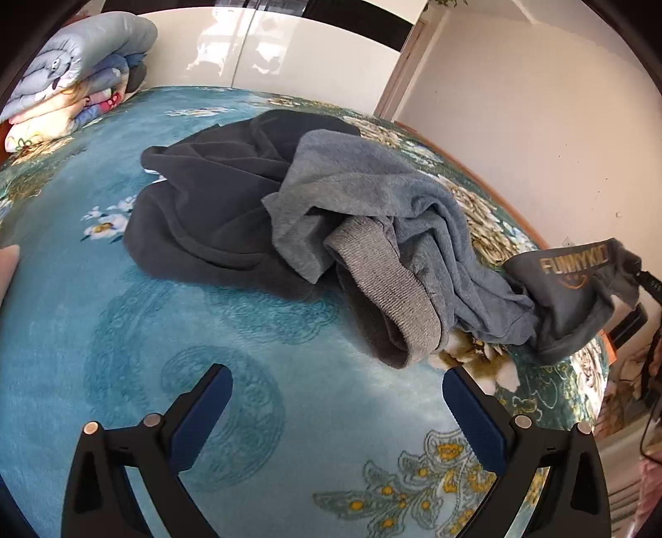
So how far away from us is the point at 461,142 in this picture? No need to be exact.
Answer: 2005 mm
So how far away from us is the point at 162,105 in this picture? No need to be exact.
Answer: 478 mm
So how far away from us is the point at 399,483 in this picture? No need to be exact.
Answer: 142 mm
So how far away from us is the point at 314,483 in this picture? No need to be exact.
Answer: 128 mm
